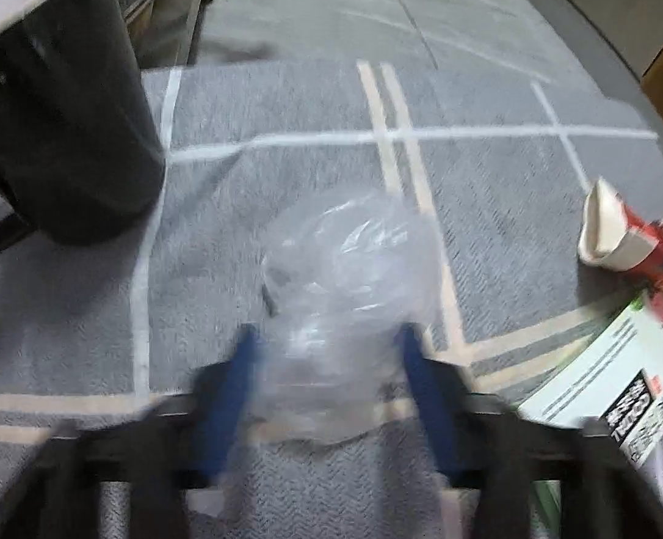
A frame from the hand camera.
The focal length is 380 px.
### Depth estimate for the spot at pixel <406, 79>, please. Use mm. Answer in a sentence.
From the viewpoint of this photo, the spot at pixel <406, 79> is 206 mm away.

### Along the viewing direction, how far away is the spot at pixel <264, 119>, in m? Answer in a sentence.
The distance between the lens and the spot at pixel <264, 119> is 0.181 m.

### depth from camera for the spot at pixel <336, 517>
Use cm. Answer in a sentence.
Along the camera's viewing axis, the spot at pixel <336, 517> is 11.8 cm out.

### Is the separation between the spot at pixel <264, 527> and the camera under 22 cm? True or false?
true

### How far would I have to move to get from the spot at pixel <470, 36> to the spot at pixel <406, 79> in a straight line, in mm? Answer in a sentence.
As the crow flies, the spot at pixel <470, 36> to the spot at pixel <406, 79> is 590 mm.

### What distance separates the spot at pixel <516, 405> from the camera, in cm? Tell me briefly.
The depth of the spot at pixel <516, 405> is 14.0 cm.

